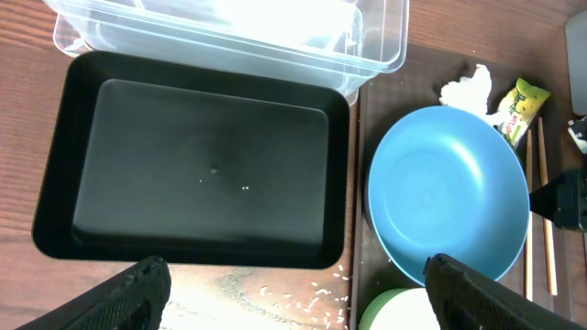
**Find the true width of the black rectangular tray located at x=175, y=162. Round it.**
19 cm

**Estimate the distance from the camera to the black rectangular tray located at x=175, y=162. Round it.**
31 cm

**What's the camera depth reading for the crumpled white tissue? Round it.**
36 cm

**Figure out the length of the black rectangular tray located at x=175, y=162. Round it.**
27 cm

